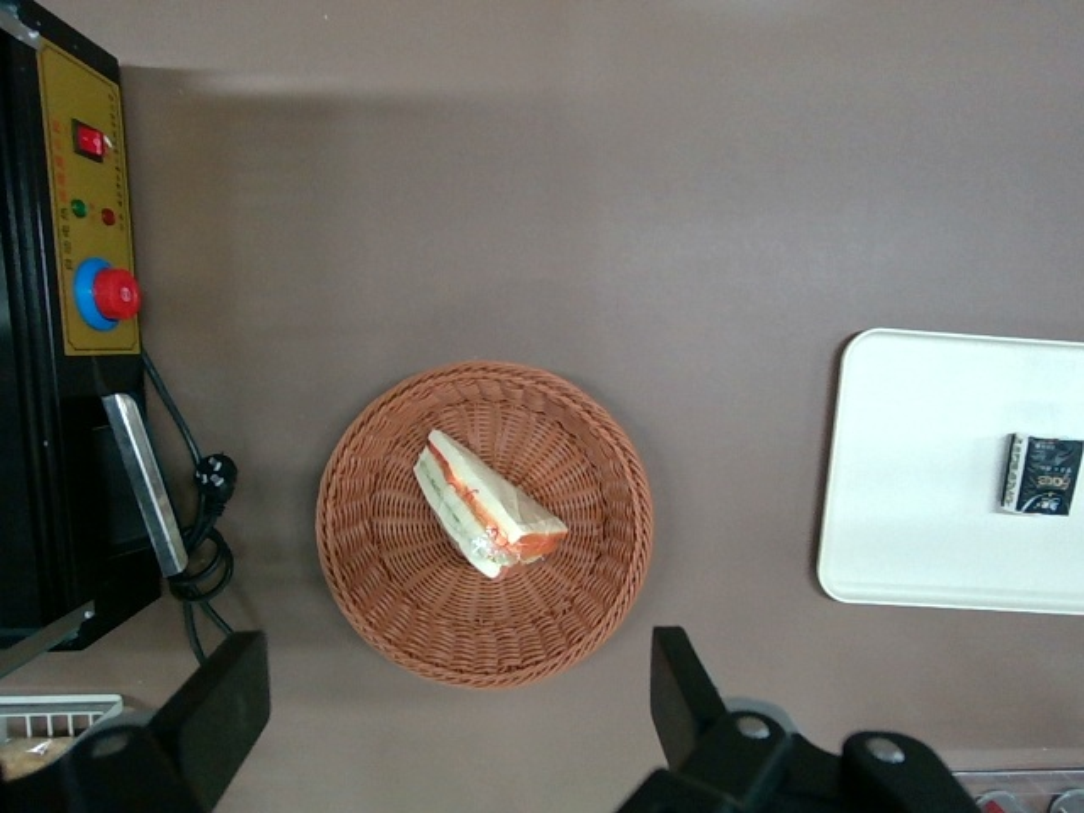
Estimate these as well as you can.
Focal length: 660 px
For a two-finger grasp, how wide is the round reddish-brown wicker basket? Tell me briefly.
Something like 29.3 centimetres.
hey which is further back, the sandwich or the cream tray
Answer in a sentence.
It would be the cream tray.
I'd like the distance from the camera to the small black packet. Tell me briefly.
Roughly 61.8 centimetres from the viewpoint.
